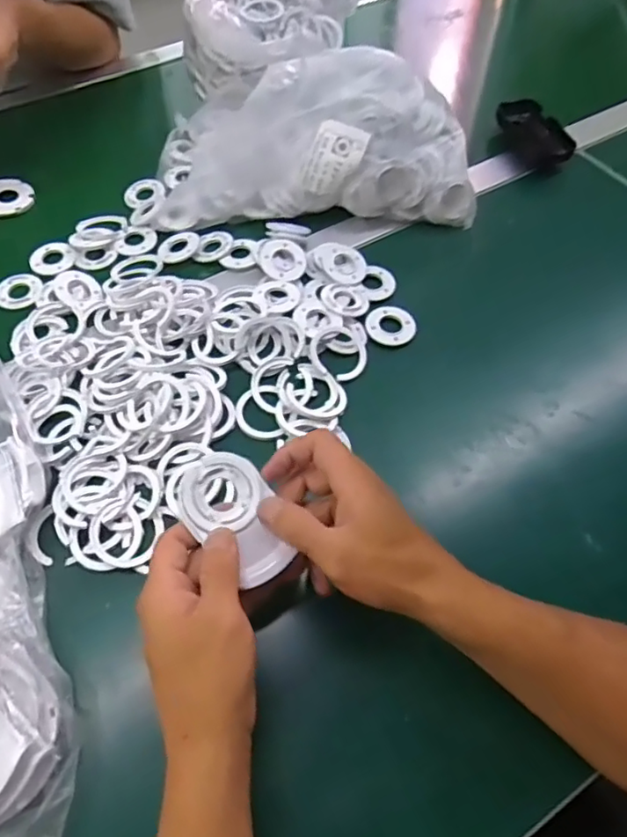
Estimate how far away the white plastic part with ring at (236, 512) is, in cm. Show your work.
Opposite edges: (191, 463), (281, 573)
True size ≈ 8.9 cm
Size in the image = √((281 - 191)² + (573 - 463)²) = 142 px
Focal length ≈ 570 px
Depth = focal length · true size / size in the image = 570 · 8.9 / 142 = 35.7 cm
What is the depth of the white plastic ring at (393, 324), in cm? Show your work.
Opposite edges: (364, 326), (416, 326)
True size ≈ 4.8 cm
Size in the image = 416 - 364 = 52 px
Depth = focal length · true size / size in the image = 570 · 4.8 / 52 = 52.6 cm
